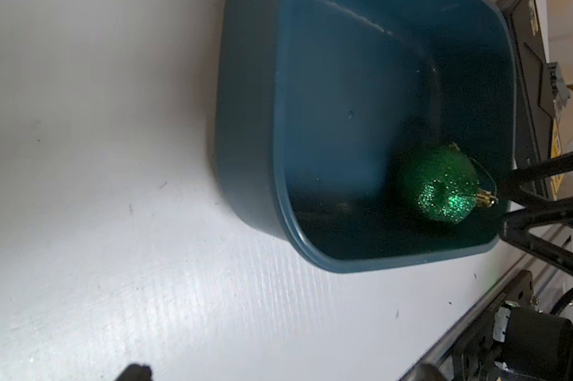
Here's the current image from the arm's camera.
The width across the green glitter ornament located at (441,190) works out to 2 in.
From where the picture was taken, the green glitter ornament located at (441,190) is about 11 in away.
